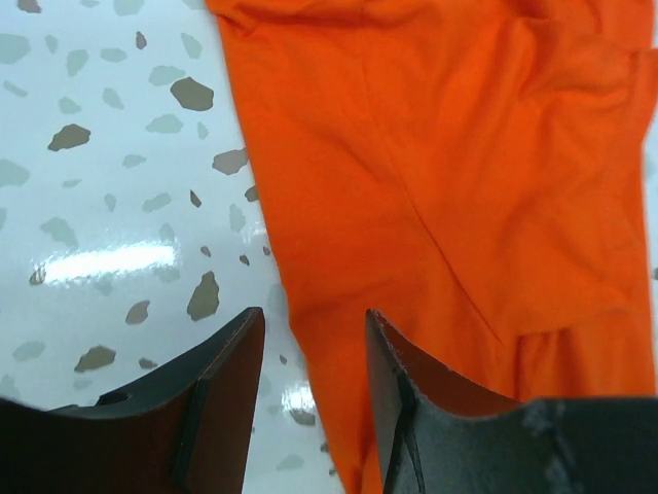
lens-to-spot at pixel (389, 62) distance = 209mm
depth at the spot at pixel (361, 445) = 204mm
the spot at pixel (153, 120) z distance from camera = 197mm
